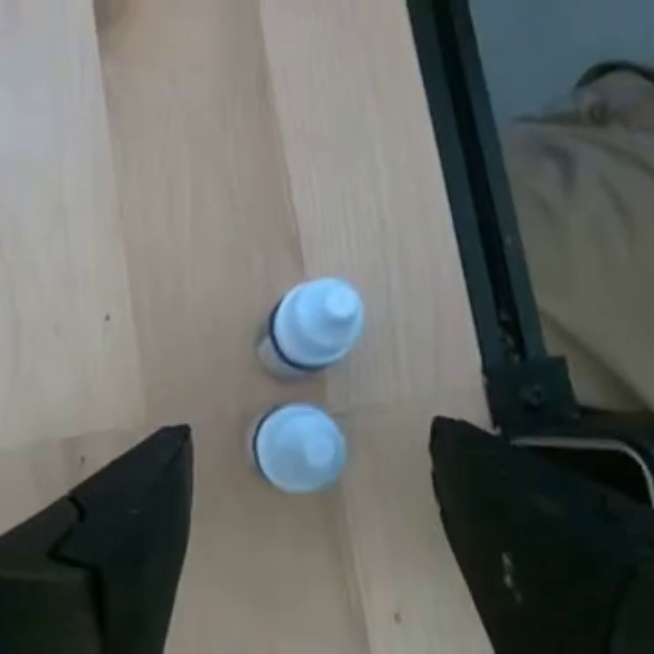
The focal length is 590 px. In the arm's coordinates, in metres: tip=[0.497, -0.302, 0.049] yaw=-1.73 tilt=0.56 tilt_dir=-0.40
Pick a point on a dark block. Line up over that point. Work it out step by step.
Dark block: at (613, 455)
Going straight down, the gripper lands at: (308, 435)
Offset right in the picture ≈ 0.062 m
Offset up in the picture ≈ -0.005 m
Picture right, in the arm's axes = (cos(yaw), sin(yaw)) = (cos(-1.73), sin(-1.73)) = (-0.159, -0.987)
Picture up, in the arm's axes = (-sin(yaw), cos(yaw)) = (0.987, -0.159)
Move = offset right × picture right + offset up × picture up = 0.062 × (-0.159, -0.987) + (-0.005) × (0.987, -0.159) = (-0.015, -0.060) m
Target = tip + move = (0.497, -0.302) + (-0.015, -0.060) = (0.482, -0.362) m
Distance to move = √((-0.015)² + (-0.060)²) = 0.062 m
Lined up already (within 0.02 m)? 0.062 ≥ 0.02, so no
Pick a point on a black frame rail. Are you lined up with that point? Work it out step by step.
Black frame rail: at (467, 218)
Going straight down, the gripper lands at: (308, 435)
Offset right in the picture ≈ 0.057 m
Offset up in the picture ≈ 0.061 m
Picture right, in the arm's axes = (cos(yaw), sin(yaw)) = (cos(-1.73), sin(-1.73)) = (-0.159, -0.987)
Picture up, in the arm's axes = (-sin(yaw), cos(yaw)) = (0.987, -0.159)
Move = offset right × picture right + offset up × picture up = 0.057 × (-0.159, -0.987) + 0.061 × (0.987, -0.159) = (0.051, -0.066) m
Target = tip + move = (0.497, -0.302) + (0.051, -0.066) = (0.548, -0.368) m
Distance to move = √(0.051² + (-0.066)²) = 0.083 m
Lined up (within 0.02 m)? 0.083 ≥ 0.02, so no
